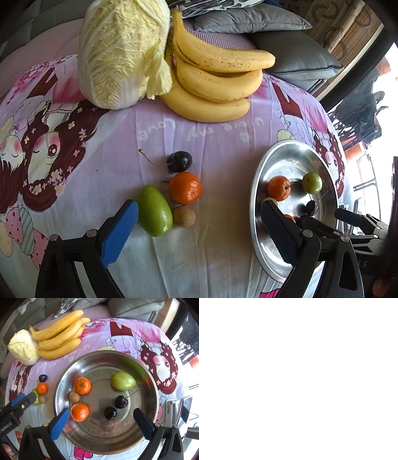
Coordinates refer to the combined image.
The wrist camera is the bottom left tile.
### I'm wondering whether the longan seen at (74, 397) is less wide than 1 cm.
No.

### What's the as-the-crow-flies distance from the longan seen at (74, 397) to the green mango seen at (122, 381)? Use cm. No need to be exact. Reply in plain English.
I'd say 11 cm.

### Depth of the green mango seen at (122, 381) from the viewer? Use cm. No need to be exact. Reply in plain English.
The depth is 15 cm.

